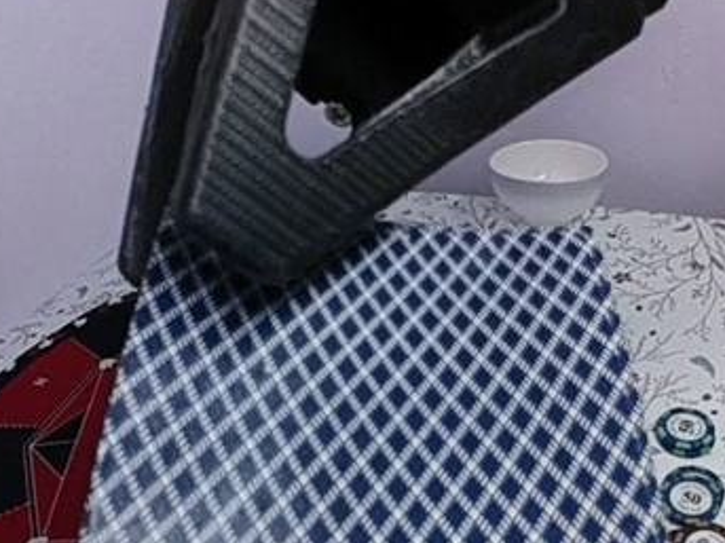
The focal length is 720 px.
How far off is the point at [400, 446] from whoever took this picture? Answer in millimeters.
Looks like 79mm.

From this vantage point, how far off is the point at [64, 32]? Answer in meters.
That's 0.710m.

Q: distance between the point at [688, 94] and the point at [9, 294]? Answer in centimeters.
74.4cm or so.

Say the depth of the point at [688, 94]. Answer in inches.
I'd say 27.9in.

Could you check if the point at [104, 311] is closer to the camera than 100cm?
yes

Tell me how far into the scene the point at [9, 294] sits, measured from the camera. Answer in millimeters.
Looks like 687mm.

